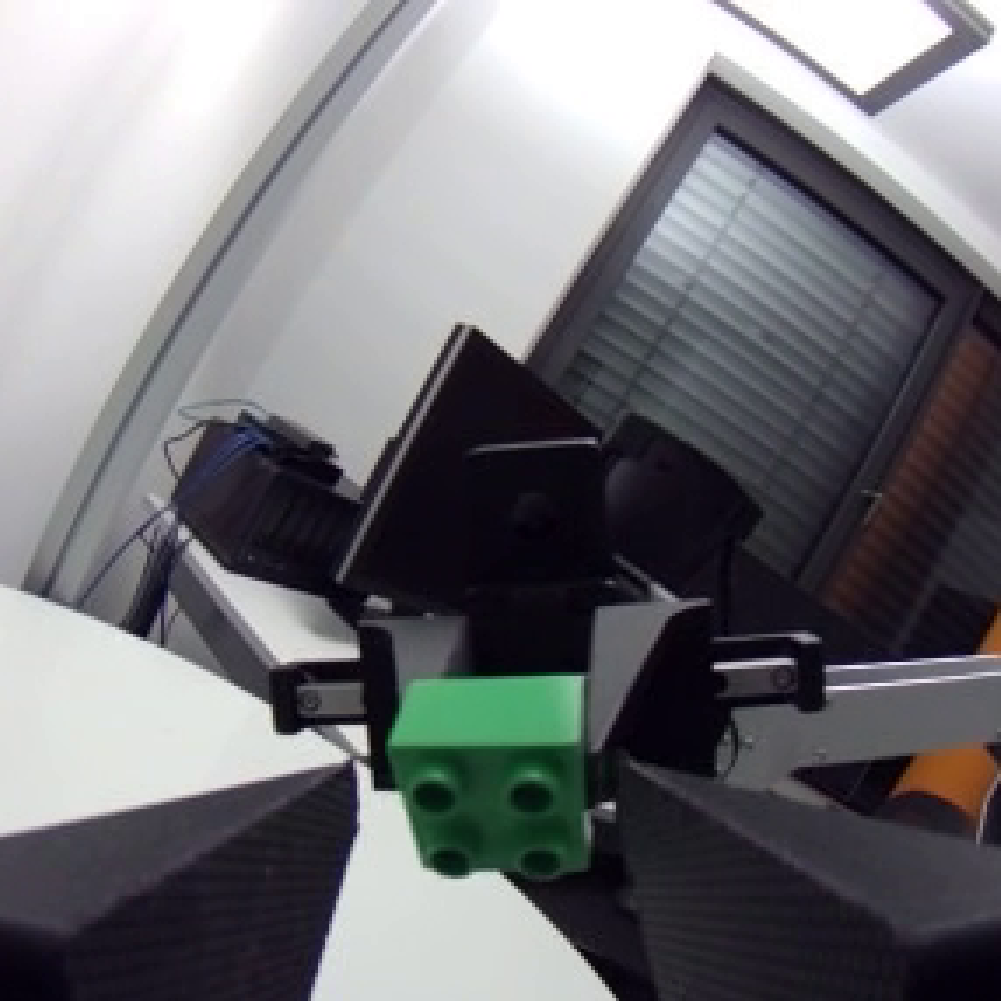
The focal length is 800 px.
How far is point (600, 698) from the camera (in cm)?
16.1
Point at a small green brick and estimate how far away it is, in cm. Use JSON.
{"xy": [491, 733], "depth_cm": 12.7}
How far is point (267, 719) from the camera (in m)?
0.865
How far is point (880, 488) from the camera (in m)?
2.759
